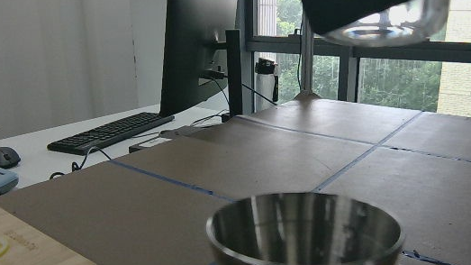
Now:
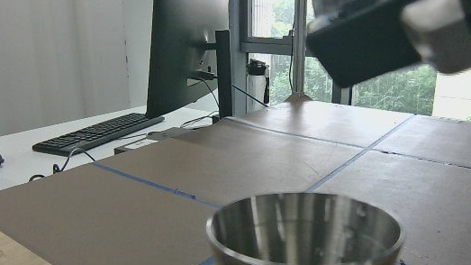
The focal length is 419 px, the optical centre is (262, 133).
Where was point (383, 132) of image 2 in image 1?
[391, 129]
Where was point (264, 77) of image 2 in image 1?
[273, 76]
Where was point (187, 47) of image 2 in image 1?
[199, 47]
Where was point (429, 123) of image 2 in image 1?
[436, 119]
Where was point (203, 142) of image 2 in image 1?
[216, 140]
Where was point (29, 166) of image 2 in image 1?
[47, 164]
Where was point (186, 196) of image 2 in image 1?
[204, 192]
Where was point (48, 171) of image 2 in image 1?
[66, 169]
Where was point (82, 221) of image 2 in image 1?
[106, 215]
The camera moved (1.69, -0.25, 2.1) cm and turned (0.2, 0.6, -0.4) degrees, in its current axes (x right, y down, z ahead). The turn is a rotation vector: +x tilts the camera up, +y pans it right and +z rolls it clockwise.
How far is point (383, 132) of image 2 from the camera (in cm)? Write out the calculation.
Same point in image 1: (391, 129)
Lens distortion: small
With the camera's turn undone = (391, 129) rotated by (-0.2, -0.6, 0.4) degrees = (386, 131)
Shift in x = 386 - 383 = 3 px, too small to triangulate
Estimated depth ~ 102.3 cm
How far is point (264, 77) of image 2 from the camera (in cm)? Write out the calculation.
Same point in image 1: (273, 76)
Lens distortion: small
With the camera's turn undone = (273, 76) rotated by (-0.2, -0.6, 0.4) degrees = (269, 78)
Shift in x = 269 - 264 = 5 px, too small to triangulate
Estimated depth ~ 136.7 cm
